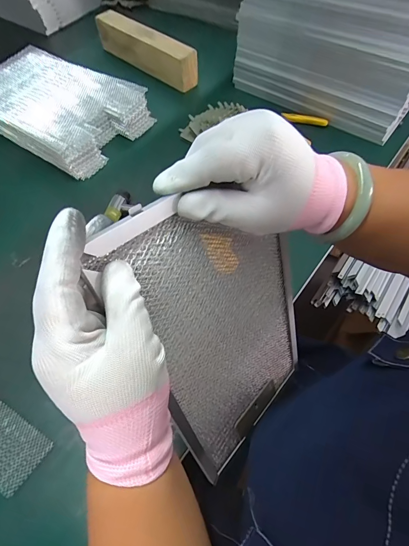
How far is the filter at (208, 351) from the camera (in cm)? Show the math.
Endpoints: (90, 238), (223, 468)
True size ≈ 27.8 cm
Apparent size = √((223 - 90)² + (468 - 238)²) = 266 px
Focal length ≈ 310 px
Depth = focal length × true size / apparent size = 310 × 27.8 / 266 = 32.4 cm
